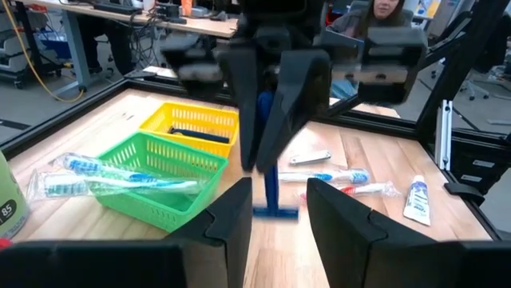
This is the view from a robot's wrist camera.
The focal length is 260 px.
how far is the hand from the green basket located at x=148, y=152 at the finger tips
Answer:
Approximately 334 mm.
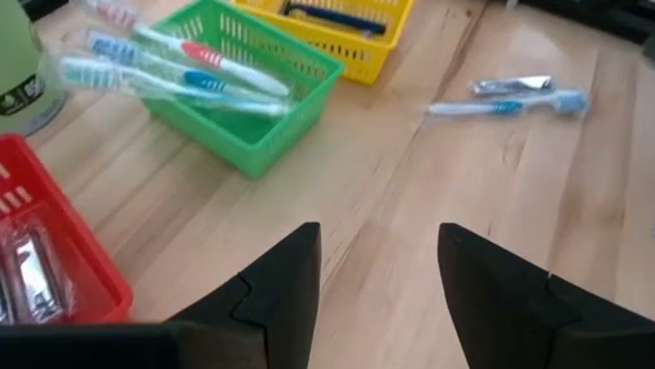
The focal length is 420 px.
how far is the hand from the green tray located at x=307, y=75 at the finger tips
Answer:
Approximately 273 mm.
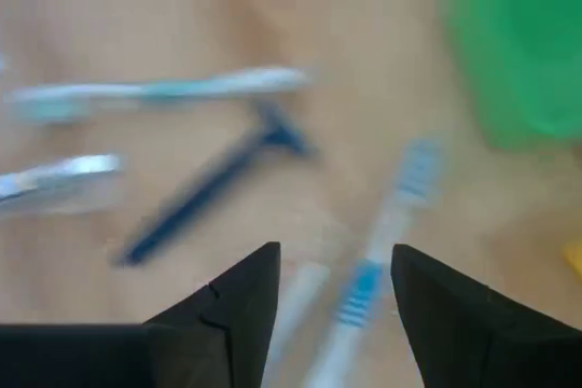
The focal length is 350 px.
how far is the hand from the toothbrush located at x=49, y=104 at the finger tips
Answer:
Approximately 192 mm.
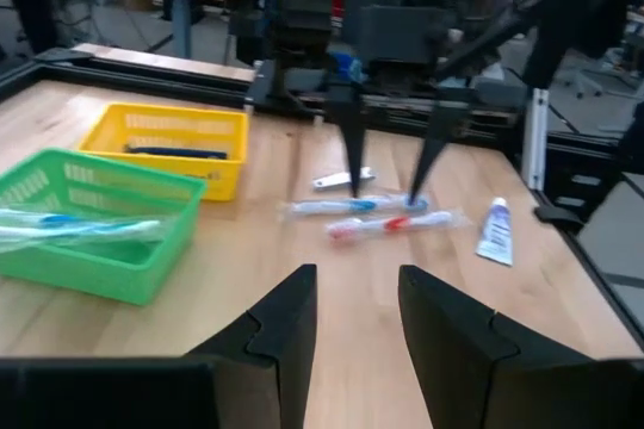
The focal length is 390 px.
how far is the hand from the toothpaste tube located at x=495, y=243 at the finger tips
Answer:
Approximately 357 mm.
